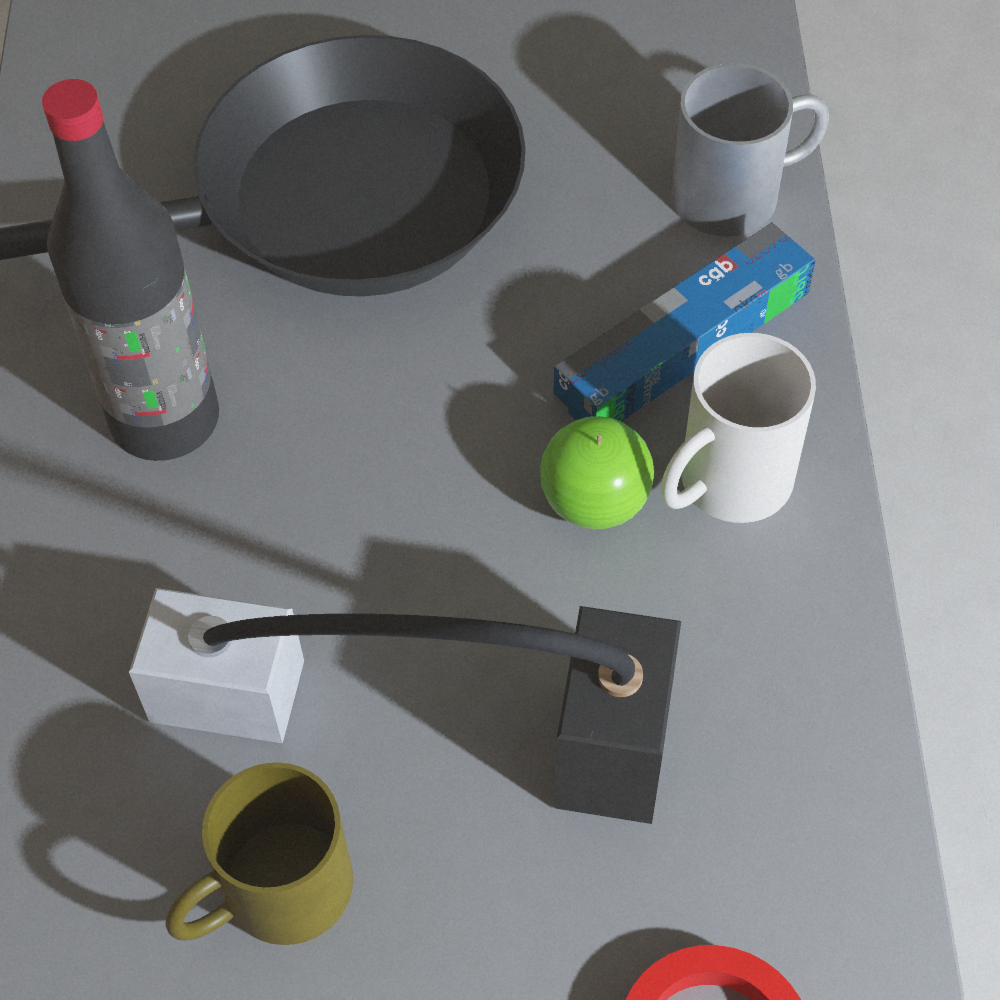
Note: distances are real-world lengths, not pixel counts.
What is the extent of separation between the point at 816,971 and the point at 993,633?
3.149 feet

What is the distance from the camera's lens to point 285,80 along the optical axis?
136.3 centimetres

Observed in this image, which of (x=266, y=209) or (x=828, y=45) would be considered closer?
(x=266, y=209)

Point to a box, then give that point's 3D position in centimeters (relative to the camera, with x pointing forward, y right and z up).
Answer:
(683, 327), at (122.3, 12.4, 11.7)

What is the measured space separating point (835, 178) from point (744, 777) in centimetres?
132.6

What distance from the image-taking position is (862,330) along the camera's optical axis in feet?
6.985

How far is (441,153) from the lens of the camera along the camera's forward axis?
1.356 metres

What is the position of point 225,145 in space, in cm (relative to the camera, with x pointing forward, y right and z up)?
(133.4, -20.3, 26.2)

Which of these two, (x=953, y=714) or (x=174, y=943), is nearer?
(x=174, y=943)

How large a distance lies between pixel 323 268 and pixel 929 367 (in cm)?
101.7

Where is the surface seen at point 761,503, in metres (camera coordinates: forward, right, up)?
(1.168, 0.169, -0.002)

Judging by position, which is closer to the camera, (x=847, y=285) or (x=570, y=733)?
(x=570, y=733)

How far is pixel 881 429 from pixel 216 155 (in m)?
0.988

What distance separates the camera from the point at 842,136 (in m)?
2.293

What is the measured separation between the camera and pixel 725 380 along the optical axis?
1.170 meters

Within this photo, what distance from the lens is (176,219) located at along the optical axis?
4.178ft

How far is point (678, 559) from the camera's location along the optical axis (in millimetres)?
1171

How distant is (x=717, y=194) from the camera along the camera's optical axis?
1279 millimetres
